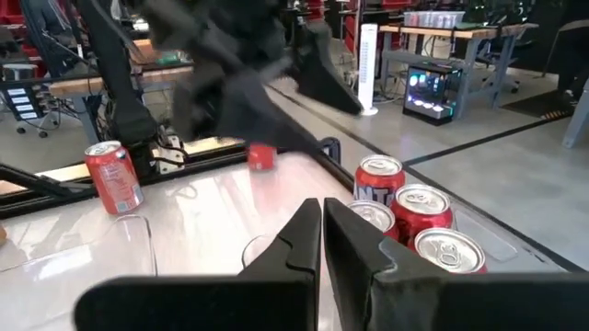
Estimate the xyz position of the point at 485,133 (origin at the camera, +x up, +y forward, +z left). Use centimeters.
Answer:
(28.8, 284.3, -184.9)

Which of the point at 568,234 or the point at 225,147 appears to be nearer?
the point at 225,147

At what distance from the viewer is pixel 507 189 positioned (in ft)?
6.586

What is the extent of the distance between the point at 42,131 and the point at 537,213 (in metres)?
4.450

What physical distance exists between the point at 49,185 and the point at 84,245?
173 millimetres

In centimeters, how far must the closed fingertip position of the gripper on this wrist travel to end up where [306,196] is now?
46.5

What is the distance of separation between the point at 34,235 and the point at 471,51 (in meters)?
3.884

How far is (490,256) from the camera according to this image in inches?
12.28

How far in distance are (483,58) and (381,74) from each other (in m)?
1.349

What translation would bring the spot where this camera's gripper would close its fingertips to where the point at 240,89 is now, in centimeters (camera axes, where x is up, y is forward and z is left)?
(6.9, 9.4, 4.6)

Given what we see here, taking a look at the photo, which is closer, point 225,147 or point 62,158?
point 225,147

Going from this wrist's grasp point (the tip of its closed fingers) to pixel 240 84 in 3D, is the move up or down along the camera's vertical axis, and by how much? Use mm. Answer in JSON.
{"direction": "up", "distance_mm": 73}

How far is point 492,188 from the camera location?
2.028 metres

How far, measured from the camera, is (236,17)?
22.5 centimetres

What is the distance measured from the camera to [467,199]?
1930mm

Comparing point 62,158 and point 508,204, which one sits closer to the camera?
point 508,204

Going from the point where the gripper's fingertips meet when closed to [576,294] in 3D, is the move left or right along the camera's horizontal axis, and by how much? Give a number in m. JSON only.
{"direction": "right", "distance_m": 0.022}

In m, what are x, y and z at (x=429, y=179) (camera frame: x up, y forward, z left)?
(-0.116, 2.161, -0.992)

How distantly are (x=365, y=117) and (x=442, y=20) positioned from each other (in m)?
1.411

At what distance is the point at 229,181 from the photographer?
638 millimetres

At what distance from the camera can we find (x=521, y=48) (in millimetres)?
3838

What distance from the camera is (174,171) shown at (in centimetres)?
65.6

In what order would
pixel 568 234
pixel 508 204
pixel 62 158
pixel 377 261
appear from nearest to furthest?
pixel 377 261 → pixel 568 234 → pixel 508 204 → pixel 62 158

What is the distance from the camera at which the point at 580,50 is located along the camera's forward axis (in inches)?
141.41

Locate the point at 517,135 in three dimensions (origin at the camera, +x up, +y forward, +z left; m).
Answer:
(0.262, 2.757, -2.097)

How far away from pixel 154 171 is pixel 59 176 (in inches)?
9.00

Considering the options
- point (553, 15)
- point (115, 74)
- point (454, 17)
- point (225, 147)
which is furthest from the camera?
point (553, 15)
